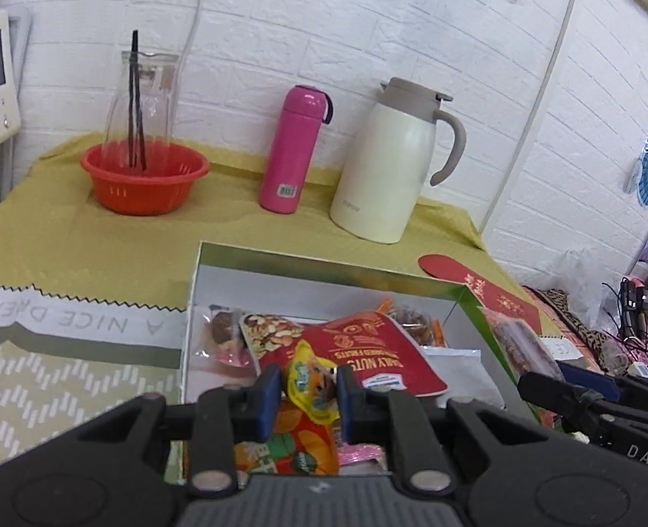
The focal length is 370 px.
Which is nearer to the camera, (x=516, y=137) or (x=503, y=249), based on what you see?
(x=516, y=137)

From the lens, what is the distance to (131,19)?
42.5cm

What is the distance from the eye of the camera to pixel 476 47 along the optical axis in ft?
1.866

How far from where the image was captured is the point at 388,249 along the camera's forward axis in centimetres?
58.8

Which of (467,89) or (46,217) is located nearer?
(46,217)

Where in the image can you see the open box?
(327, 259)

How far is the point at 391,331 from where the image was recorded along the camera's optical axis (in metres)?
0.300

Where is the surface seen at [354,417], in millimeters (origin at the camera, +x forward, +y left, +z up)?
(96, -8, -42)

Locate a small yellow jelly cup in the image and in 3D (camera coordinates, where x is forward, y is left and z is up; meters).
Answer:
(311, 382), at (0.150, 0.005, -0.049)

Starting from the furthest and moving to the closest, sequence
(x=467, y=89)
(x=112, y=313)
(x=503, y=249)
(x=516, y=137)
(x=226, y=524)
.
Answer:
1. (x=503, y=249)
2. (x=516, y=137)
3. (x=467, y=89)
4. (x=112, y=313)
5. (x=226, y=524)

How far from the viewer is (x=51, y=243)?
13.05 inches

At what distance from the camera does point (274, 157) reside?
547 mm

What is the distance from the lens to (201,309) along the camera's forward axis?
0.996 feet

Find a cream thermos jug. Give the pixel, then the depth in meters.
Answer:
(392,164), 0.543 meters

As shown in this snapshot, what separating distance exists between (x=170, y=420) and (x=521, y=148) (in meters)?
0.821

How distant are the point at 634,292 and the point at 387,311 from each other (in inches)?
41.87

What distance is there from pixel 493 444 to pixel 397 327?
0.780 feet

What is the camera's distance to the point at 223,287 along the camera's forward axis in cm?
32.3

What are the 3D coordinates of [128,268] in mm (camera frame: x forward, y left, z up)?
(346, 200, -3)

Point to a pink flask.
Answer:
(294, 149)

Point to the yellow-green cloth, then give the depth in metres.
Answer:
(36, 249), 0.314 metres

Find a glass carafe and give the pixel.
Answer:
(144,99)

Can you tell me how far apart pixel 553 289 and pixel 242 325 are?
102.2cm
